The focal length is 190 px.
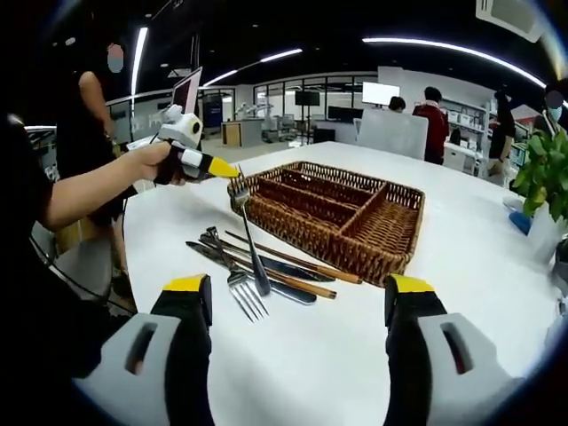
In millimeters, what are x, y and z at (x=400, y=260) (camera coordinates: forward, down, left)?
(175, 67, -118)

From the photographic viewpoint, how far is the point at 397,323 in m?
0.061

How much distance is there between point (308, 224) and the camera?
0.246 meters

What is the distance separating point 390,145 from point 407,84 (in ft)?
13.924

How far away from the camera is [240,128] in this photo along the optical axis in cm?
446.2

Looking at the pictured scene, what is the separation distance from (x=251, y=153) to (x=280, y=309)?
399.7cm

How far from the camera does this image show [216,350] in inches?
4.93

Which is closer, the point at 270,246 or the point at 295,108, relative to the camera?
the point at 270,246

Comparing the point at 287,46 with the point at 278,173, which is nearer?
the point at 278,173

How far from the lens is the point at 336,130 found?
4196mm

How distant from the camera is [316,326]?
0.518 ft

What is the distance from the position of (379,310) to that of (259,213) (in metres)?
0.233

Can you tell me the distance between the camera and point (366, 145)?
1.096 m

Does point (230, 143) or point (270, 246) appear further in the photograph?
point (230, 143)

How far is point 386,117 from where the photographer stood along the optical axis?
986 mm

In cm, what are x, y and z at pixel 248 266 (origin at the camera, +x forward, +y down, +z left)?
(23.6, 9.0, 6.1)

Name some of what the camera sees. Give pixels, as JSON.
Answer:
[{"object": "white table", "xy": [461, 266]}, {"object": "fork", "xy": [249, 231]}]

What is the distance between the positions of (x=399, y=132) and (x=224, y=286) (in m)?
1.155
